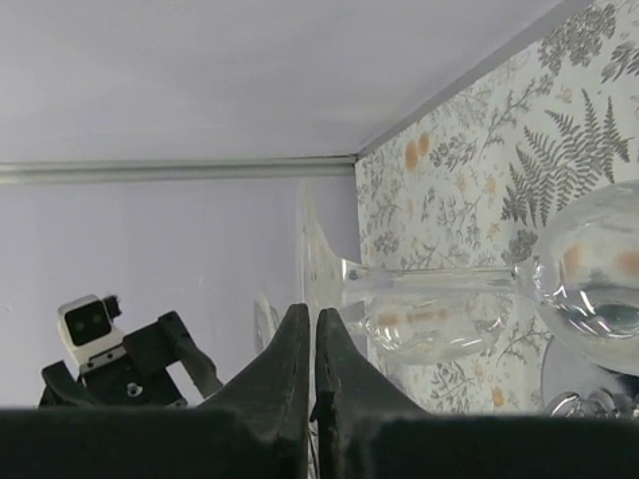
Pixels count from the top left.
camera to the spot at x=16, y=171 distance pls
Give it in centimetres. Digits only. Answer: 83.8
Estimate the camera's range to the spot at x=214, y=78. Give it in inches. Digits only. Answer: 21.1
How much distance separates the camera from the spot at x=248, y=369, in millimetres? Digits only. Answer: 96
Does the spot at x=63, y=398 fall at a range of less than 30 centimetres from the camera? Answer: nope
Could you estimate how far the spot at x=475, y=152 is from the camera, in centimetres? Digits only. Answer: 54.0
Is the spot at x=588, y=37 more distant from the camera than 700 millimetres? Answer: nope
